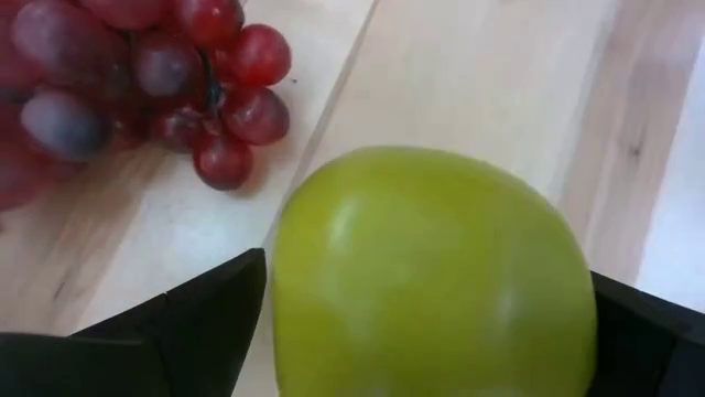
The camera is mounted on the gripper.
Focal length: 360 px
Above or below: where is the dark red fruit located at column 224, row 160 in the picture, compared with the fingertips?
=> above
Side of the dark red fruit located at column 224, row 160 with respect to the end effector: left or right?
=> left
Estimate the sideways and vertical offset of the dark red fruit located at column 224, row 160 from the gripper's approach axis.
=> left 50 millimeters / up 31 millimeters
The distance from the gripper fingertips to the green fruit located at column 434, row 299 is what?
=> about 46 millimeters
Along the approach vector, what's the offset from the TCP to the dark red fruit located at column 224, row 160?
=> about 8 millimeters
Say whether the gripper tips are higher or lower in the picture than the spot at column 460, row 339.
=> higher
